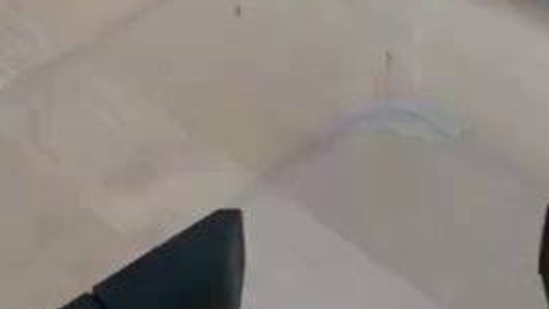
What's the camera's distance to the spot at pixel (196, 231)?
9.5 centimetres

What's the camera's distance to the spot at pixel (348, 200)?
23.2 centimetres

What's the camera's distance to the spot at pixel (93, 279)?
22.3 centimetres

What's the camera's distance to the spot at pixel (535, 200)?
22.5 centimetres

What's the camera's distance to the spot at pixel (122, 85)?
27.4 centimetres

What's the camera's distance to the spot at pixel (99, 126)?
26.2 centimetres

